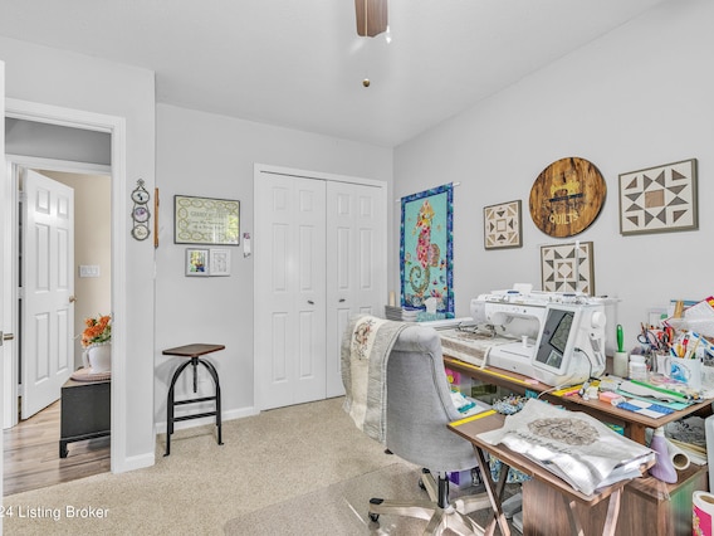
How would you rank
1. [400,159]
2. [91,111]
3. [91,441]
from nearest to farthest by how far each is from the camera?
[91,111] → [91,441] → [400,159]

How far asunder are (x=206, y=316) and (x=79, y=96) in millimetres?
1693

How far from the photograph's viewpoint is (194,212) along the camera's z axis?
10.1 feet

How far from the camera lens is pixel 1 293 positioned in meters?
1.42

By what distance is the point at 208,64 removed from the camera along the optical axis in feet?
8.02

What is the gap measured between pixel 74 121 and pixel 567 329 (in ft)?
9.47

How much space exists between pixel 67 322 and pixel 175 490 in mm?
2516

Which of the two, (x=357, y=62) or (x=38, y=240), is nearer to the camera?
(x=357, y=62)

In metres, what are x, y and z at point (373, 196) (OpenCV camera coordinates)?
(0.18, -0.73, 3.91)

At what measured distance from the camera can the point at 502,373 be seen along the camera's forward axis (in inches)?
68.4

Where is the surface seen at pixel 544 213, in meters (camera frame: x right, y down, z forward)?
(1.21, -0.35, 2.39)

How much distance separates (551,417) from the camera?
50.0 inches

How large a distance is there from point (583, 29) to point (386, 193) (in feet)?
7.23

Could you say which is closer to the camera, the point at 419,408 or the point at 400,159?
the point at 419,408

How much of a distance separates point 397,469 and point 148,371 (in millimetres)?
1687

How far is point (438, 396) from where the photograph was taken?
1.45 meters

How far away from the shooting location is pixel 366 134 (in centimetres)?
360

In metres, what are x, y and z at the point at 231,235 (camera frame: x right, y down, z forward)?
(-1.05, -0.27, 3.23)

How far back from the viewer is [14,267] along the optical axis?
9.99 feet

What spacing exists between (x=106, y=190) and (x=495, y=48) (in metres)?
4.22

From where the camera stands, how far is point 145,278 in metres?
2.47

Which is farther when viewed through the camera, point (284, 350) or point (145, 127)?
point (284, 350)

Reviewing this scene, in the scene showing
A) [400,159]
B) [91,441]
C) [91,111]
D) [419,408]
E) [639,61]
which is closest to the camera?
[419,408]
